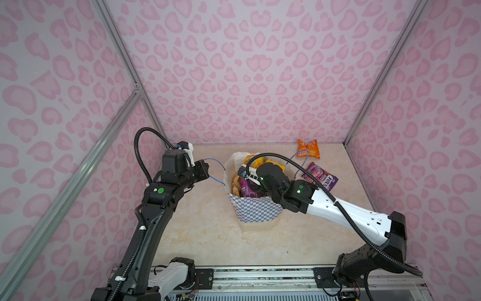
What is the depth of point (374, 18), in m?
0.757
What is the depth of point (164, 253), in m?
0.814
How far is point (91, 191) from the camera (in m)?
0.679
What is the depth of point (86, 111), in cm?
66.4
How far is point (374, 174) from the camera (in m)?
1.023
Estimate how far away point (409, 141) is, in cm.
80.5
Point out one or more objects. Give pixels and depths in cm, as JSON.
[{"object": "aluminium corner frame post", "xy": [103, 6], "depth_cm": 68.6}, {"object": "right aluminium corner post", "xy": [420, 5], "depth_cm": 70.2}, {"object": "diagonal aluminium frame bar", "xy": [76, 182], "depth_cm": 57.7}]
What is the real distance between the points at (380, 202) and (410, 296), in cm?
41.1
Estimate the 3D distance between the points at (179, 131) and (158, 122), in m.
0.129
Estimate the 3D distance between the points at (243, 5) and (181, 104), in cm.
55.1
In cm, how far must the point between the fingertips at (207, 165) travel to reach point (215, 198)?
30.8
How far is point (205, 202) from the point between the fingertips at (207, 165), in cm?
31.2
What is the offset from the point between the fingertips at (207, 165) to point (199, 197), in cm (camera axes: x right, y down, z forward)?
-9.3, 17.3, 25.5
